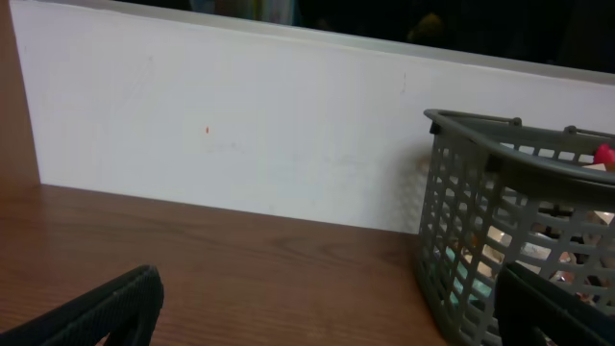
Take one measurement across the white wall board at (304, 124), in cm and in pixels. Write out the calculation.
True span ~ 35.2 cm
Edges: (292, 216), (316, 43)
Span in pixels = sqrt((316 - 292)**2 + (216 - 43)**2) = 175 px
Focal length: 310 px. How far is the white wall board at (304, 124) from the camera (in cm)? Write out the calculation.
Distance = focal length * true span / span in pixels = 310 * 35.2 / 175 = 62.4 cm
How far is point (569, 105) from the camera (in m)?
0.586
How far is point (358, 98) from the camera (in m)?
0.593
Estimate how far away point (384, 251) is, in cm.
60.3
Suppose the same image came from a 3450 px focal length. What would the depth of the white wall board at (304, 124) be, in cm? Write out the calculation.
Distance = focal length * true span / span in pixels = 3450 * 35.2 / 175 = 693.9 cm
